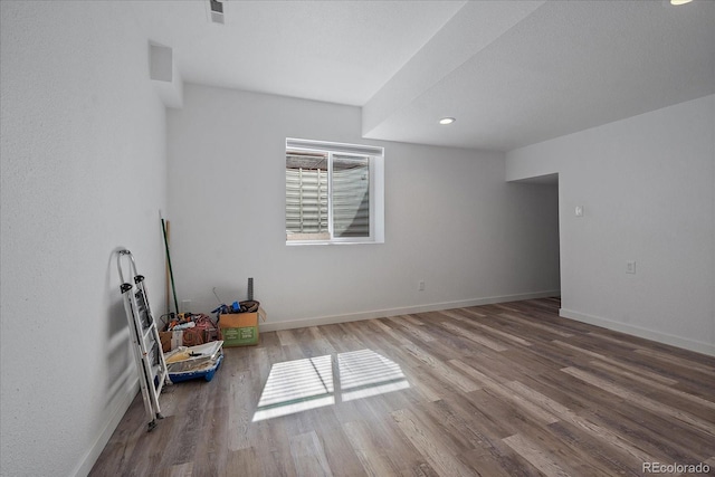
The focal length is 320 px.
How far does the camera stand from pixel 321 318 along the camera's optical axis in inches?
145

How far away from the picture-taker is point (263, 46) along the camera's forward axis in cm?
255

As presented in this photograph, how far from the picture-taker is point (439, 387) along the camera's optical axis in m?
2.22

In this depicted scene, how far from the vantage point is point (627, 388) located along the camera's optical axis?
2184mm

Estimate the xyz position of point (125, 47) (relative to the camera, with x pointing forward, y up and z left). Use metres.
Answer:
(2.02, 1.21, 1.47)

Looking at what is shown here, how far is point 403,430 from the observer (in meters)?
1.74

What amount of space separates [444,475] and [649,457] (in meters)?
1.01

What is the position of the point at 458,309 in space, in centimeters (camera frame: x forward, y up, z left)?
(437, -98, -138)

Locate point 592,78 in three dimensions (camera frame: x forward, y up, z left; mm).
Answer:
(2412, 1207, -1776)

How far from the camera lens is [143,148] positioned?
2.38 meters

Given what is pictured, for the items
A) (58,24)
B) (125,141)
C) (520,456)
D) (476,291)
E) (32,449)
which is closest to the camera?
(32,449)

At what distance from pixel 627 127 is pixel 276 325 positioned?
425 cm

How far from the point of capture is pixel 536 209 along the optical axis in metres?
5.05

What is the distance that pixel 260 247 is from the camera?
136 inches

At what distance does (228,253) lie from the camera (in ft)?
10.9

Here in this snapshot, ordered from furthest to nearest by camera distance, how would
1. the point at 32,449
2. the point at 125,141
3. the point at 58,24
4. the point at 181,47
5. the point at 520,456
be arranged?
1. the point at 181,47
2. the point at 125,141
3. the point at 520,456
4. the point at 58,24
5. the point at 32,449

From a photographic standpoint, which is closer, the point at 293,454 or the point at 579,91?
the point at 293,454

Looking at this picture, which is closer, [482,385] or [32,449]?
[32,449]

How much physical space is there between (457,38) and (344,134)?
180 cm

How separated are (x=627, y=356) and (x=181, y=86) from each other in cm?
471

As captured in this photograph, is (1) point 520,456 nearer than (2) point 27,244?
No

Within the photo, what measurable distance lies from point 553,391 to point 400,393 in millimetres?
1030

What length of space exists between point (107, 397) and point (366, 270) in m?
2.70
